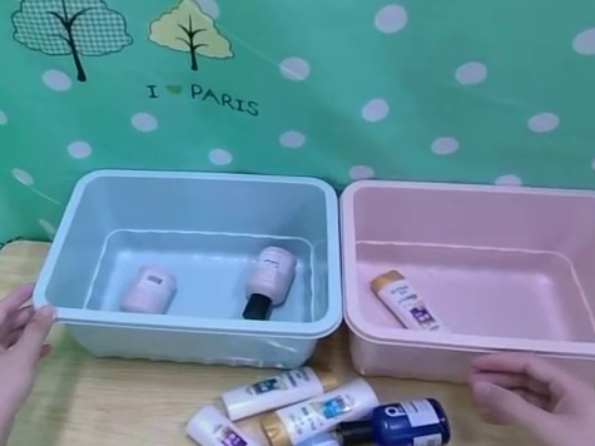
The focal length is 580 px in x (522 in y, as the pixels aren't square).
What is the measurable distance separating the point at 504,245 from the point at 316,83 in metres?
0.351

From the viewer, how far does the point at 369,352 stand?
24.01 inches

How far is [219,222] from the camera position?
0.723 meters

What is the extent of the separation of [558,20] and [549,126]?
4.86 inches

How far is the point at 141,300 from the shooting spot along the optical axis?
0.649 metres

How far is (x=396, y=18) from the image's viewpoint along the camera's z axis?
49.3cm

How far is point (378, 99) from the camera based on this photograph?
562mm

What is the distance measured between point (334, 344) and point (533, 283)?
0.848 ft

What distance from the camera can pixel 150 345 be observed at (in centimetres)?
60.7

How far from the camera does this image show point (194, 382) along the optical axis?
62.2 centimetres

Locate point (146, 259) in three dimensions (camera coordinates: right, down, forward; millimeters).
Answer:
(-198, 52, 742)

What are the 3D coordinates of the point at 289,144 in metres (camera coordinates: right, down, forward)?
(-0.011, -0.090, 0.604)

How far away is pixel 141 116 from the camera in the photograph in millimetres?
585

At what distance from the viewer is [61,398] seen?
611mm

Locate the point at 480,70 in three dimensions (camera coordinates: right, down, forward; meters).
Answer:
(0.157, -0.148, 0.536)

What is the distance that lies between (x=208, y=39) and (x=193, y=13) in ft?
0.096
